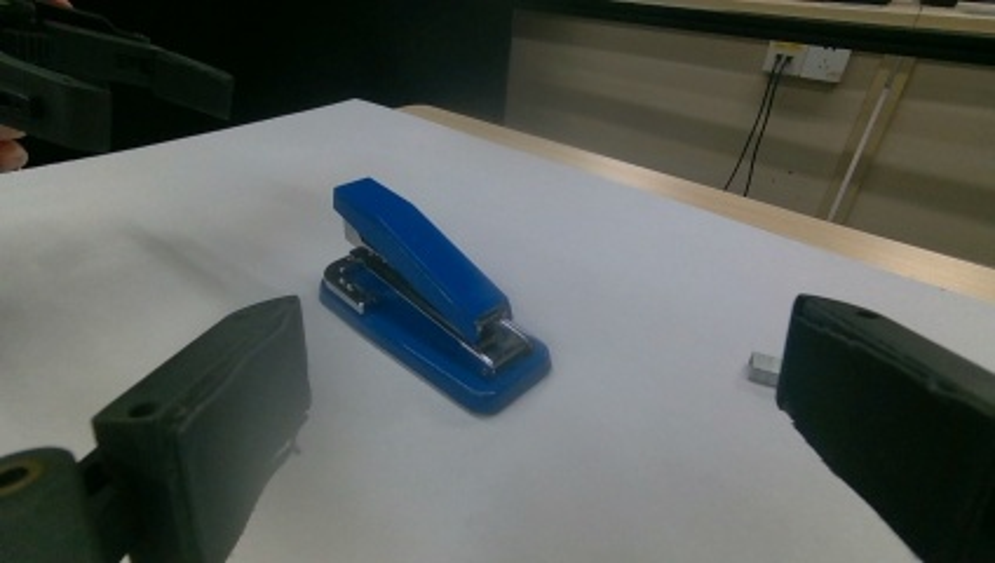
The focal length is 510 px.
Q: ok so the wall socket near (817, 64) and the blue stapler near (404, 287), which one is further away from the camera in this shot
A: The wall socket
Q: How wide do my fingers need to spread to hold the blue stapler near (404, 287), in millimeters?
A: 59mm
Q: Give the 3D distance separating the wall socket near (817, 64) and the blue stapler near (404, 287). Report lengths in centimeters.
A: 132.9cm
